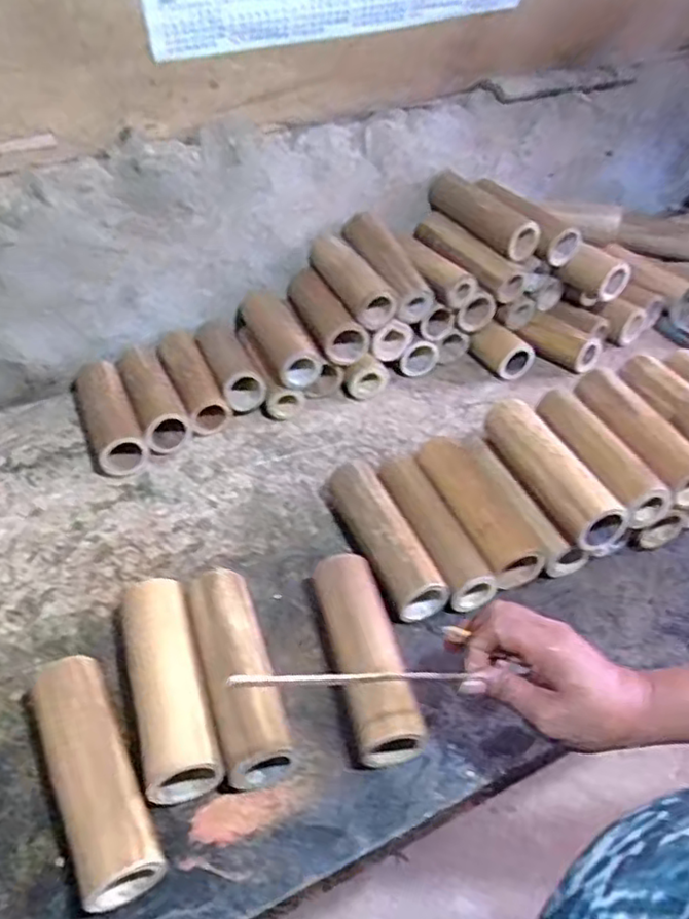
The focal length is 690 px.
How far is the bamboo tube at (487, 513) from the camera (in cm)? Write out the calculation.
Edges: (436, 438), (532, 580)
True size ≈ 17.9 cm
Size in pixels = √((532 − 436)² + (580 − 438)²) = 171 px
Distance from the camera = focal length × true size ÷ size in pixels = 690 × 17.9 ÷ 171 = 72.2 cm
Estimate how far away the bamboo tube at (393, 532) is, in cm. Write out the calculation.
Edges: (340, 465), (433, 616)
True size ≈ 17.9 cm
Size in pixels = √((433 − 340)² + (616 − 465)²) = 177 px
Distance from the camera = focal length × true size ÷ size in pixels = 690 × 17.9 ÷ 177 = 69.8 cm
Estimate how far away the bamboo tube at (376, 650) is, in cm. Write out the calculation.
Edges: (342, 554), (398, 763)
True size ≈ 18.9 cm
Size in pixels = √((398 − 342)² + (763 − 554)²) = 216 px
Distance from the camera = focal length × true size ÷ size in pixels = 690 × 18.9 ÷ 216 = 60.4 cm
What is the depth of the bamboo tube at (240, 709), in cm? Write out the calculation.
Edges: (213, 569), (265, 785)
True size ≈ 18.9 cm
Size in pixels = √((265 − 213)² + (785 − 569)²) = 222 px
Distance from the camera = focal length × true size ÷ size in pixels = 690 × 18.9 ÷ 222 = 58.7 cm
